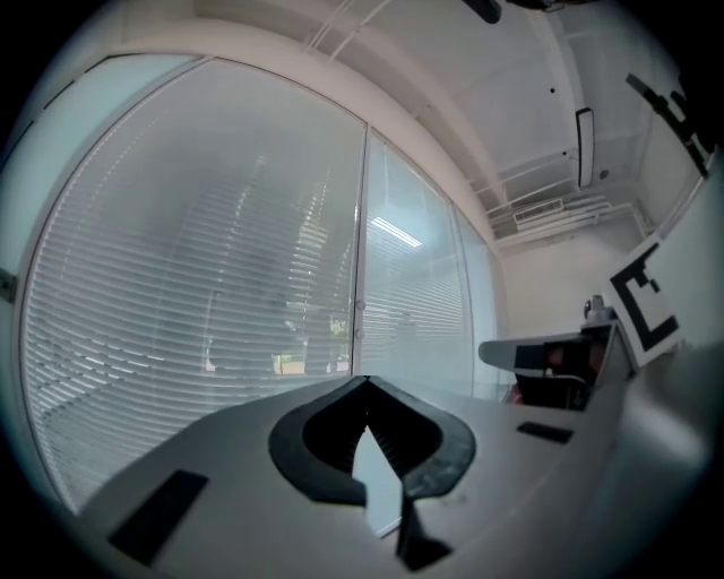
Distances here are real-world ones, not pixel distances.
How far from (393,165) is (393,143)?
0.285m

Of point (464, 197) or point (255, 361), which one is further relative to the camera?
point (464, 197)

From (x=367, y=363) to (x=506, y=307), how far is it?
320.2 centimetres

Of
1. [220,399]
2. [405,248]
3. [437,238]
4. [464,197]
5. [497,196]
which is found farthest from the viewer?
[497,196]

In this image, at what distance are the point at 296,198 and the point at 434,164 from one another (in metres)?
1.775

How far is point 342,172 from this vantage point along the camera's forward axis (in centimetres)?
69.7

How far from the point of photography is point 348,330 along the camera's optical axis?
580 mm

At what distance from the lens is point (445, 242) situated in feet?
4.088

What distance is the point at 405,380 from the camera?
712 mm

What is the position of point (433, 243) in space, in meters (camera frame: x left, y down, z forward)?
(-0.491, -0.323, 1.120)

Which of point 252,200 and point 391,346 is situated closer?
point 252,200

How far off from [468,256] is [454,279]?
1.897 ft

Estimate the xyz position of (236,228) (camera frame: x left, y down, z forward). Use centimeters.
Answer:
(36.8, -17.8, 41.5)

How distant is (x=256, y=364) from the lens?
0.390m

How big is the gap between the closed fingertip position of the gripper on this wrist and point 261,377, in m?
0.438

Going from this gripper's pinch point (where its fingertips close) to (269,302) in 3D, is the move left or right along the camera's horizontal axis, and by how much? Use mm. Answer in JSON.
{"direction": "left", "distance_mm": 274}

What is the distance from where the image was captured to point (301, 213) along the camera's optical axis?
1.810ft

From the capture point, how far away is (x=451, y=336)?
1.055 metres

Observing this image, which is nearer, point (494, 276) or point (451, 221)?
point (451, 221)

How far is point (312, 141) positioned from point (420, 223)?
78.4 centimetres

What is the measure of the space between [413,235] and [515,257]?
3.138 meters

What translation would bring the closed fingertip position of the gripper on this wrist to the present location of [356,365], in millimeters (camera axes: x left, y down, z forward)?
(31, 215, 460)

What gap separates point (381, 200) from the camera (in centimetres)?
84.9

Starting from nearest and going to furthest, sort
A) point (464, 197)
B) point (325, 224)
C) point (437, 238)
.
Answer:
point (325, 224) → point (437, 238) → point (464, 197)

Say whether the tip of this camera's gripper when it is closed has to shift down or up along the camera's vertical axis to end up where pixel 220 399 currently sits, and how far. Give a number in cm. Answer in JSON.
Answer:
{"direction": "down", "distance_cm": 22.7}

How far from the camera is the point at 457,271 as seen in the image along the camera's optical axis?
51.07 inches

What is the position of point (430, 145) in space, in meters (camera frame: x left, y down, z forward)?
(-0.837, -1.810, 1.673)
